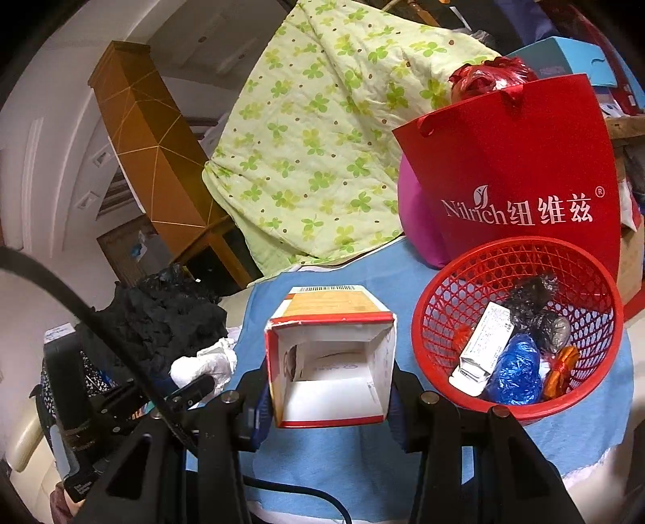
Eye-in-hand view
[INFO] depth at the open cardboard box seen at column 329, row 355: 11 cm
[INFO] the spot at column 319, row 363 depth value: 11 cm
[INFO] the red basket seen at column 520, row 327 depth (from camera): 22 cm
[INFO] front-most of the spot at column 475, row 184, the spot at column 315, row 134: the spot at column 475, row 184
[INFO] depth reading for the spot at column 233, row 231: 130 cm
